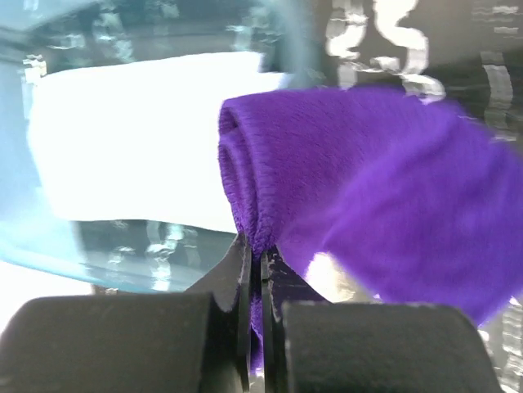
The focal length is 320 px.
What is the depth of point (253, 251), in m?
0.114
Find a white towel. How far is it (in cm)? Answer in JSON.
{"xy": [122, 137], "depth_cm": 29.3}
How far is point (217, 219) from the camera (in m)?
0.281
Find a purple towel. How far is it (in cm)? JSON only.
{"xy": [374, 178], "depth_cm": 16.1}
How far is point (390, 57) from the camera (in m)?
0.247
